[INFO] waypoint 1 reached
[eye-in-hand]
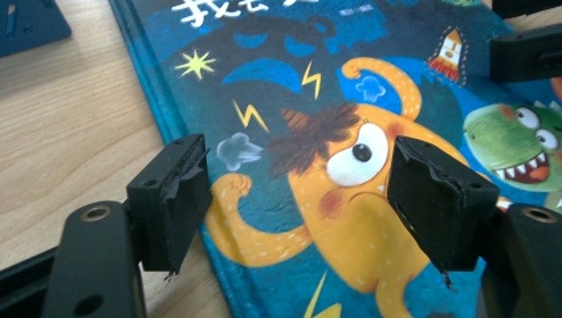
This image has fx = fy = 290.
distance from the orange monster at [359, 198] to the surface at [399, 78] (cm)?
7.2

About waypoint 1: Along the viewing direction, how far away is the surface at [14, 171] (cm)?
10.5

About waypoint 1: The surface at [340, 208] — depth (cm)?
11.0

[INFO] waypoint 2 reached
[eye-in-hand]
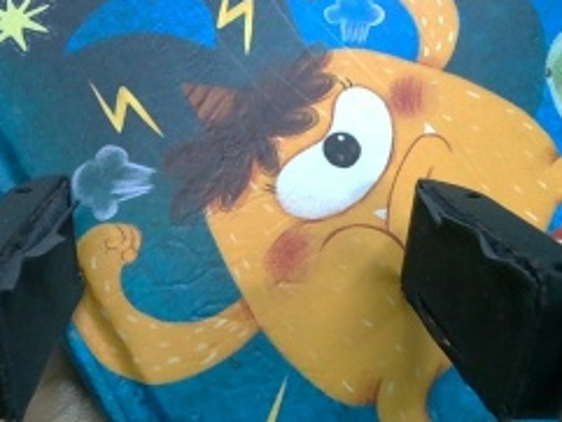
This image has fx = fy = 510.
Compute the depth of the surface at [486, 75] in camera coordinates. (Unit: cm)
14.9

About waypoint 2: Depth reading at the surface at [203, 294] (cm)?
10.0

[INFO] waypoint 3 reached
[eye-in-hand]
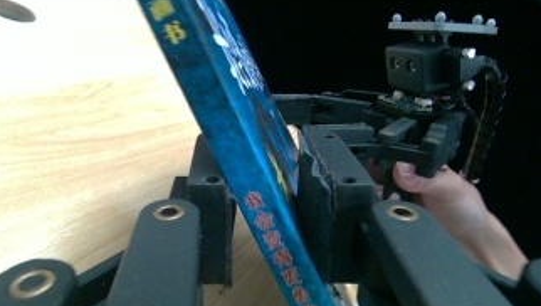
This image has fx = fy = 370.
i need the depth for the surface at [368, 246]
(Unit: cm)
7.7

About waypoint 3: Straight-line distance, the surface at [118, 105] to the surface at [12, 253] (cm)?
18.7

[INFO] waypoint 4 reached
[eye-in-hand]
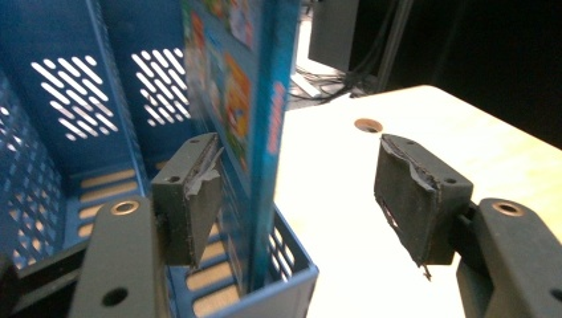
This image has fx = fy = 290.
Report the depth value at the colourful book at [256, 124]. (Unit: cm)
12.4

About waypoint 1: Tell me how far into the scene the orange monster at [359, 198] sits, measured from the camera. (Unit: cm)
11.3

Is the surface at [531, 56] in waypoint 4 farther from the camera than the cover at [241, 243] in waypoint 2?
Yes

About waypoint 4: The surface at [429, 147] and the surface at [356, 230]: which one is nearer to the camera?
surface at [356, 230]

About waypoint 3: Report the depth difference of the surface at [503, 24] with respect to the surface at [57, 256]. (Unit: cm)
78.1

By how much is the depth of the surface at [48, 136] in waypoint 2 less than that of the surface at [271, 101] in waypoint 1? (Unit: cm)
2.3

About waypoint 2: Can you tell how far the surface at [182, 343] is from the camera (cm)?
9.5

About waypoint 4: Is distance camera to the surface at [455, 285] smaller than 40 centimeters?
Yes

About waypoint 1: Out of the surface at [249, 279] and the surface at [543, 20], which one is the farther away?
surface at [543, 20]

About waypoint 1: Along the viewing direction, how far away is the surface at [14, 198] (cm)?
10.0

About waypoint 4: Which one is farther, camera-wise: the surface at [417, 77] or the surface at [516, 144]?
surface at [417, 77]

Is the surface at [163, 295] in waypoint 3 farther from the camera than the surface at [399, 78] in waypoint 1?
No

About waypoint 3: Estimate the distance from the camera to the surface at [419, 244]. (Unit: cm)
6.6

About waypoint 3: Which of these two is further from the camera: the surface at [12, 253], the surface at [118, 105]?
surface at [118, 105]

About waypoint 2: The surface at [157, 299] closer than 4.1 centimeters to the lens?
No

